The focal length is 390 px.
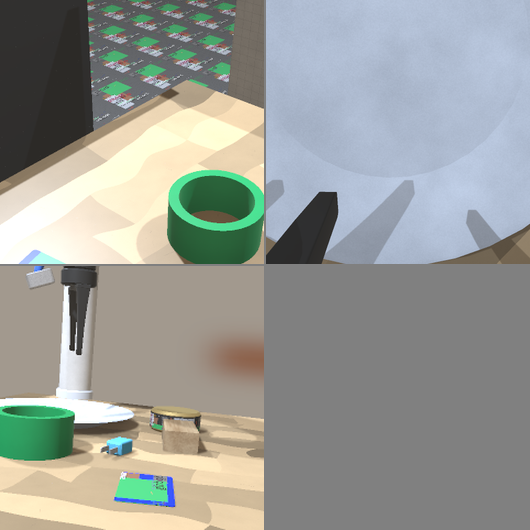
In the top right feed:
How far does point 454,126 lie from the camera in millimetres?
230

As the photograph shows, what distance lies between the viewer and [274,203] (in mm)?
234

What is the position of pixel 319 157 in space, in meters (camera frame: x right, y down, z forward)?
(-0.047, 0.015, 0.235)

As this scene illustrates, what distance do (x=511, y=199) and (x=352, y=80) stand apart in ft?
0.386

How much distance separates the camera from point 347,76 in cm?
21.8

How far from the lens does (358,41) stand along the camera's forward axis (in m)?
0.211

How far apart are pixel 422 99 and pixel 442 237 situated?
0.088 meters

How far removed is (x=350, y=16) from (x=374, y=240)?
0.133 meters

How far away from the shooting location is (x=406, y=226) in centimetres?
24.3

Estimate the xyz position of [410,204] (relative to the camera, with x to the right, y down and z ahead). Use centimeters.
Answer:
(0.8, 4.5, 24.2)

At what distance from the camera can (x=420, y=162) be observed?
0.780 ft

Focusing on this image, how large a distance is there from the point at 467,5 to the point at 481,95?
0.163 feet

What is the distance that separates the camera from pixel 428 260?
9.66 inches

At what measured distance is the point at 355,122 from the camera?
0.228 metres

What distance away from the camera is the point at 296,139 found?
9.10 inches

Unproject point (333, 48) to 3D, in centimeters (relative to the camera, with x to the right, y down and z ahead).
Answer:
(-3.4, -4.5, 21.3)
